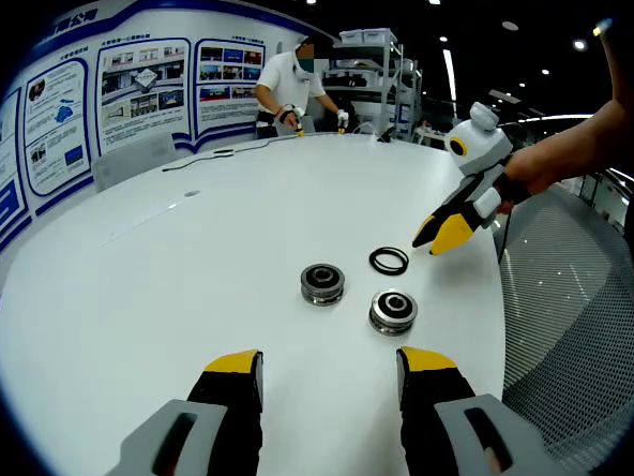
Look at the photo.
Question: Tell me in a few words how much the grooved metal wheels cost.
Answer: Can't tell from the photo.

Question: Which one's further back, pixel (184,237) or pixel (457,332)?
Answer: Pixel (184,237)

Question: How much more distant from the viewpoint is pixel (385,72) than the person located at (289,86)?
Answer: About 0.479 m

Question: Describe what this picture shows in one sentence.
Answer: Two grooved metal wheels and some thin black rings lie on a white table, with yellow-tipped grippers around them and a person in white working at the far end.

Question: Pixel (137,259) is how far from the camera?
Answer: About 0.252 m

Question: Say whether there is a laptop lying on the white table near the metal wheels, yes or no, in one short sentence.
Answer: No, there is no laptop near the metal wheels.

